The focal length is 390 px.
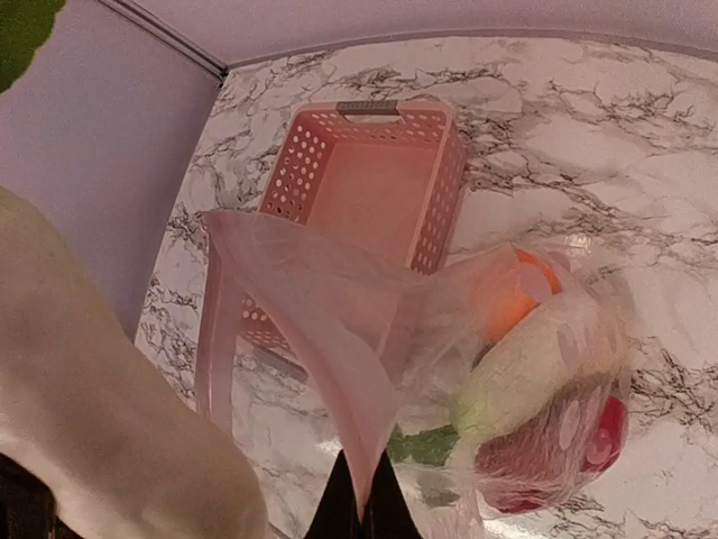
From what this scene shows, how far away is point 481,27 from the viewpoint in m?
0.434

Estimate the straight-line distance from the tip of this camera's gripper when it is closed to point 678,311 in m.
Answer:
0.340

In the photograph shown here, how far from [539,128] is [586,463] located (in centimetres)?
32.9

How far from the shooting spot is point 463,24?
17.52 inches

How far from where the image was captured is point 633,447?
256 millimetres

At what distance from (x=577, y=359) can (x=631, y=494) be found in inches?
7.14

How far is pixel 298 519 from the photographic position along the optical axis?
413 millimetres

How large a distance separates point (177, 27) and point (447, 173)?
2.211 feet

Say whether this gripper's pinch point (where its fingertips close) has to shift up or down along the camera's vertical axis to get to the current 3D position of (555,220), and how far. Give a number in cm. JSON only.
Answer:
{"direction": "up", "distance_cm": 9.7}

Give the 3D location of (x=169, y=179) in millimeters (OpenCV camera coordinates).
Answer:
(-395, -192, 775)

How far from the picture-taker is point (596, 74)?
1.110 feet

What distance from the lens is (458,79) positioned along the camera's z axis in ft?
1.423

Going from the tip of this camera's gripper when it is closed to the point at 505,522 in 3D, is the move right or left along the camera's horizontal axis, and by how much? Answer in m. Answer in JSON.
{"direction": "right", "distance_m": 0.150}

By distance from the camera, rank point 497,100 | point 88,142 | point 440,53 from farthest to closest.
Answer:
point 88,142
point 440,53
point 497,100

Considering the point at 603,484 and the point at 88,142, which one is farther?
the point at 88,142

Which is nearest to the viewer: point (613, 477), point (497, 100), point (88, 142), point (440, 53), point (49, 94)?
point (613, 477)

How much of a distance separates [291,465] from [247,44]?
0.739 meters

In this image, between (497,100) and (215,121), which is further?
(215,121)

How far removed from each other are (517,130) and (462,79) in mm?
107

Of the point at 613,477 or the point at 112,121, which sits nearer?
the point at 613,477

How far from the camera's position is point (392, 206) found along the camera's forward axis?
1.453 ft

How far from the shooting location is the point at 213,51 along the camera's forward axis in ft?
2.354

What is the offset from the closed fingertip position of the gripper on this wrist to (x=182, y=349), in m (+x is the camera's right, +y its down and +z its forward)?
(-0.285, 0.089, 0.512)

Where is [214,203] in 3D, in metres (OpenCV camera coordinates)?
(-0.232, -0.108, 0.635)

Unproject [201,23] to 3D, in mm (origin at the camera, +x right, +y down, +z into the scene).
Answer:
(-290, -475, 616)

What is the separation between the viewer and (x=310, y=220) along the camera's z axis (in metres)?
0.507

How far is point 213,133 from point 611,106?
667 millimetres
